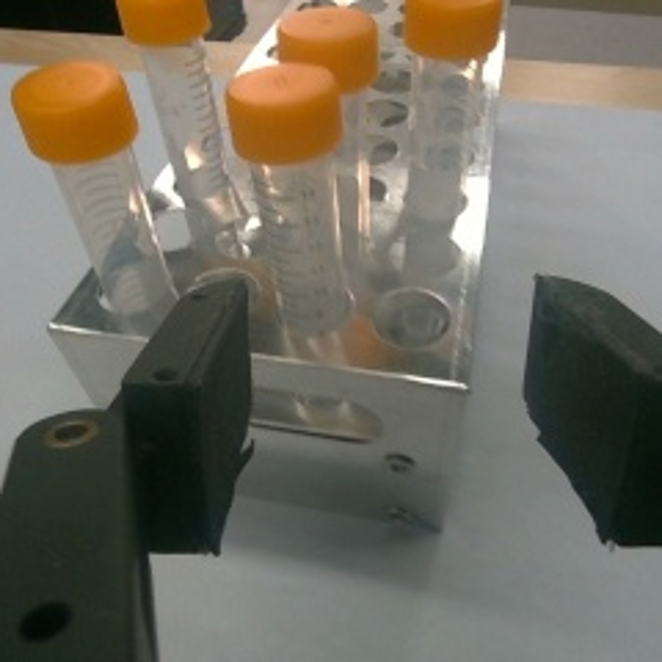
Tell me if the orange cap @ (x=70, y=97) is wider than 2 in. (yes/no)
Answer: No.
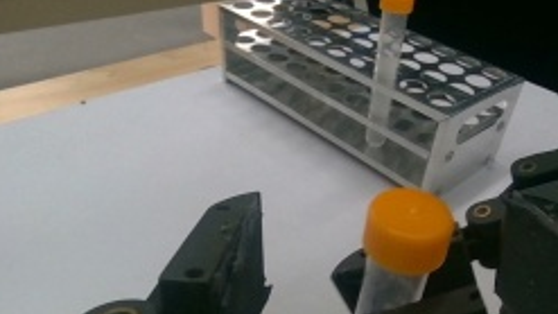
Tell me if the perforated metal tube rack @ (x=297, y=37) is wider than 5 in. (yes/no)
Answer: No.
